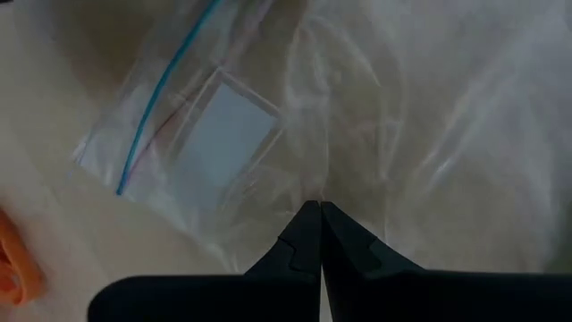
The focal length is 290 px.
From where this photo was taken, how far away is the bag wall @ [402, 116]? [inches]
Around 4.1 inches.
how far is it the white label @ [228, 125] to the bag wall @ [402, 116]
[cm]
Close to 6.6 centimetres.
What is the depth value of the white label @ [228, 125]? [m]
0.116 metres.
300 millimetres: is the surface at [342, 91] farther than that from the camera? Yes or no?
no
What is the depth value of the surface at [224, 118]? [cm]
Estimated at 11.6 centimetres.
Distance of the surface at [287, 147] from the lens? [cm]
The surface at [287, 147] sits about 11.3 centimetres away.
